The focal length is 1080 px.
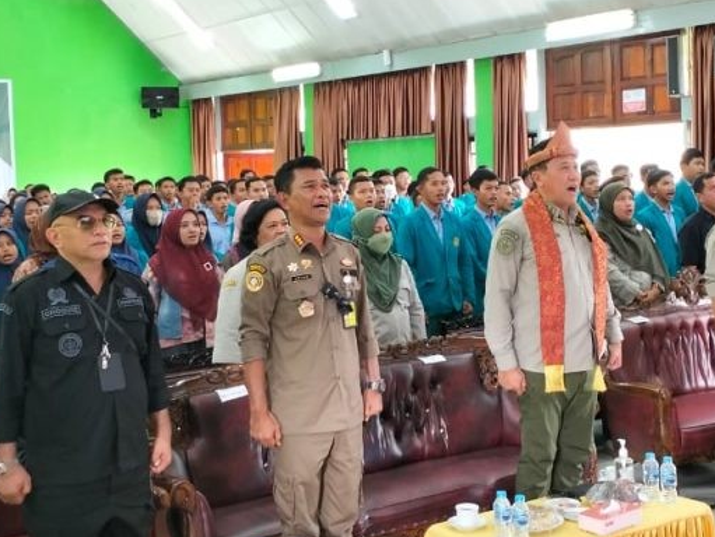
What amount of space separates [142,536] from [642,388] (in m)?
2.87

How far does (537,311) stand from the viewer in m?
4.01

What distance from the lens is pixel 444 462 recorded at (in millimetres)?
4750

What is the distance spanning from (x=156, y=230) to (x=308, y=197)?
5254mm

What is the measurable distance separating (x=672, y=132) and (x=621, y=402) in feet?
16.7

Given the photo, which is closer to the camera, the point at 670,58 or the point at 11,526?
the point at 11,526

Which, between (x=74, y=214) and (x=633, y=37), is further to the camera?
(x=633, y=37)

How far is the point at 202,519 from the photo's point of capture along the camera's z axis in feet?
12.5

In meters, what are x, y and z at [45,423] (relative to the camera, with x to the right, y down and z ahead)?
(-0.84, 0.41, 2.99)

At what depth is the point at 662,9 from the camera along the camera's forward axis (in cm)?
919

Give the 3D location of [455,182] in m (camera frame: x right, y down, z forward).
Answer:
(1.09, -0.95, 11.89)

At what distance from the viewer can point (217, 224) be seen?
8.03m

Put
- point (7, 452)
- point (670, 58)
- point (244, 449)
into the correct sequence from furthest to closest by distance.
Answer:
point (670, 58) > point (244, 449) > point (7, 452)

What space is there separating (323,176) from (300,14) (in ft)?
31.3

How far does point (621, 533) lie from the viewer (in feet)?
11.5

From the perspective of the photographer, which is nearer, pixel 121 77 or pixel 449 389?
pixel 449 389

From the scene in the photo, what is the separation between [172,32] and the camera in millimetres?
15290

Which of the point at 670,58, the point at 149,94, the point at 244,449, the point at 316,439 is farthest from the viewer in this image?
the point at 149,94

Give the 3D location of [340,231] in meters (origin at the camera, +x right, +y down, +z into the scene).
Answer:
(-0.11, -0.25, 7.37)

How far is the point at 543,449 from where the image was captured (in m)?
4.07

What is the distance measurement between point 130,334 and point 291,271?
626 mm

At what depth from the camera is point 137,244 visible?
8476 millimetres

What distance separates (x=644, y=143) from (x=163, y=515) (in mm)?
7503
